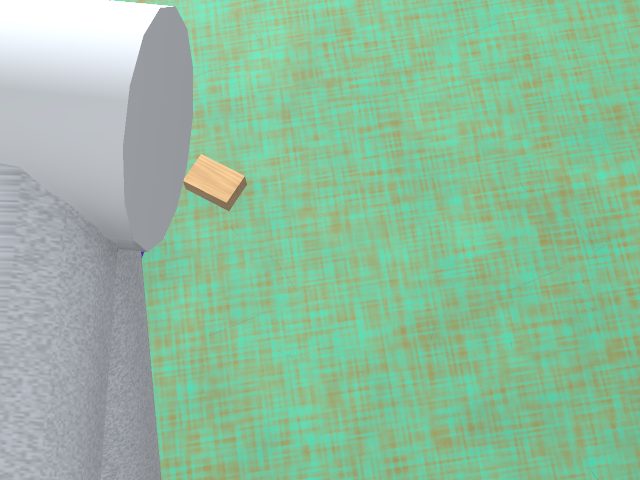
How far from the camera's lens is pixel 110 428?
1.332 feet

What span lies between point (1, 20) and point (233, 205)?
0.463 metres

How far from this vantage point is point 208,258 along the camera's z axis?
0.770 metres

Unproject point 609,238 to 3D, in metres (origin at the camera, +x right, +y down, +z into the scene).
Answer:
(0.195, -0.001, 0.758)

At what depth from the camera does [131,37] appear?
32.1cm

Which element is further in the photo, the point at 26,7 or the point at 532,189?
the point at 532,189

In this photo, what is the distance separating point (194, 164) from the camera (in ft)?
2.583

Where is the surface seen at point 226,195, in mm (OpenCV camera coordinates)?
(-65, -31, 775)

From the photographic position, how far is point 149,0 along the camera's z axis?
2.842 ft

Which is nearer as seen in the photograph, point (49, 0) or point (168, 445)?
point (49, 0)

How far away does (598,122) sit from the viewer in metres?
0.797

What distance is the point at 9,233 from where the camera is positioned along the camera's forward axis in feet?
1.042

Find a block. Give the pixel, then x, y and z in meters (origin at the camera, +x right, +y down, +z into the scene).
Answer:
[215, 182], at (-0.073, -0.040, 0.780)

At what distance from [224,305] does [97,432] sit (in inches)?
16.78

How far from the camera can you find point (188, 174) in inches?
30.88

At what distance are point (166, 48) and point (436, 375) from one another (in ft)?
1.393

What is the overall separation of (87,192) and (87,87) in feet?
0.098

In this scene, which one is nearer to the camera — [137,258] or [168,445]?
[137,258]
